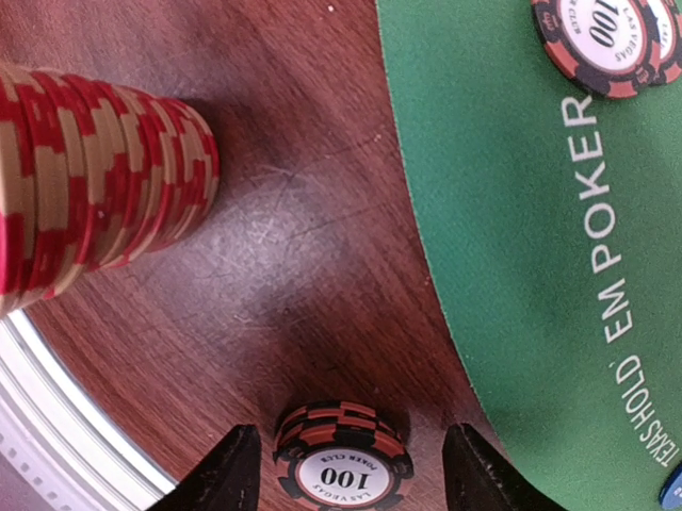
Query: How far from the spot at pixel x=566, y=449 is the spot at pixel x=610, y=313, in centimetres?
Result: around 5.2 cm
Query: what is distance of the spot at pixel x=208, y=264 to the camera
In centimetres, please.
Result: around 9.0 cm
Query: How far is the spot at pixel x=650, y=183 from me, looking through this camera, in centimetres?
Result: around 7.5 cm
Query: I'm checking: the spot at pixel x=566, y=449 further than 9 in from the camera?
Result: no
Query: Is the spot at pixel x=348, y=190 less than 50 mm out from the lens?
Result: no
